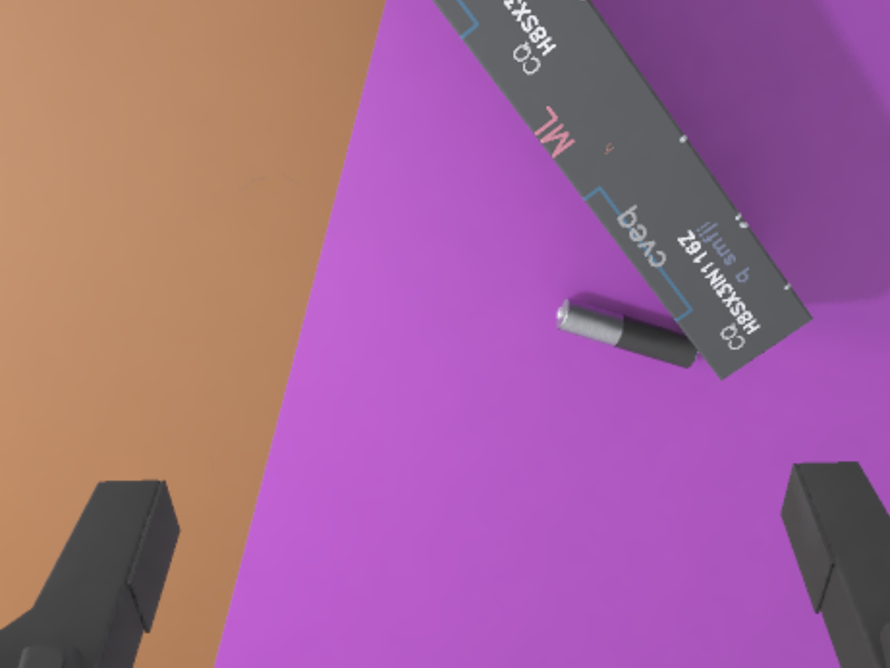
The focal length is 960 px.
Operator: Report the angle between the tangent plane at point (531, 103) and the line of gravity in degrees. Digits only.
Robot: 90
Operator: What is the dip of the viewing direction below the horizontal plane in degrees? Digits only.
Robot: 68
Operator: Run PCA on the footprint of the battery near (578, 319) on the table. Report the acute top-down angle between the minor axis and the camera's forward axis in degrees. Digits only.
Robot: 17
